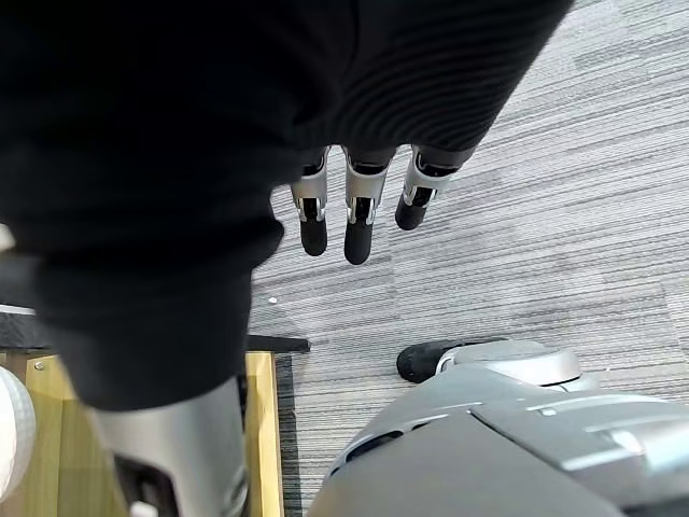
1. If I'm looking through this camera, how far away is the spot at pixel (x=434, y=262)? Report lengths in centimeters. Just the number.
55.3
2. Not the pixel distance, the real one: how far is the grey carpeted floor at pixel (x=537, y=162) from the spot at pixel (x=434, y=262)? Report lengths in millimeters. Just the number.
230
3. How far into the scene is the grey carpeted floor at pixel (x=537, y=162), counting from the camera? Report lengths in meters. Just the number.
0.528
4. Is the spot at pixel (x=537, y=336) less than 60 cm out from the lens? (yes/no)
yes
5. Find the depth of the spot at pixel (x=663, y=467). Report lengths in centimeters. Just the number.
7.5
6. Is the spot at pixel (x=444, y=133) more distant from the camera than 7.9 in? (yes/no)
no
